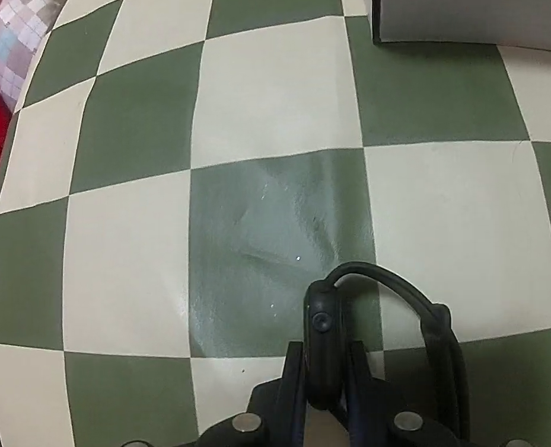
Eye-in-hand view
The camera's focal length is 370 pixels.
distance the bench at pixel column 273, row 103 to the watch at pixel column 327, row 346 (centimetres):
10.7
estimated 3D distance, pixel column 59, row 119 to pixel column 189, row 299 (centimetres):
15.0
far object the watch at pixel column 327, row 346 vs the bench at pixel column 273, row 103:
bench
pixel column 189, row 299 camera depth (centimetres):
14.3
camera range to pixel column 486, row 164 (centimetres):
13.0
camera depth of pixel column 266, row 278 (centimetres):
13.8
